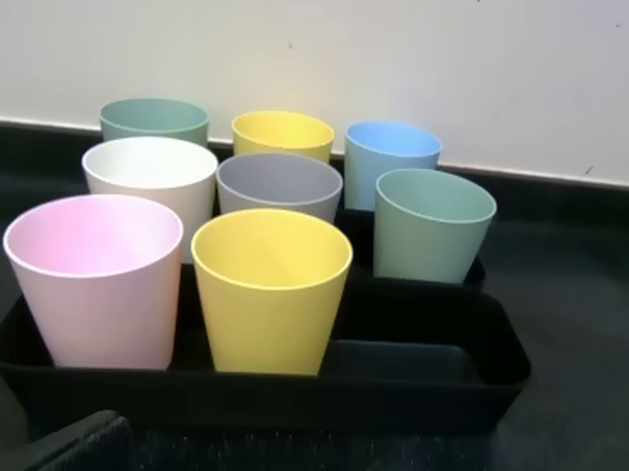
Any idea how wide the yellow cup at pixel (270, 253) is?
Roughly 66mm.
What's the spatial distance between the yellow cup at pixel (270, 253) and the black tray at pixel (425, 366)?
Roughly 122mm.
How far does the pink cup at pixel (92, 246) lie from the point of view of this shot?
Roughly 286mm.
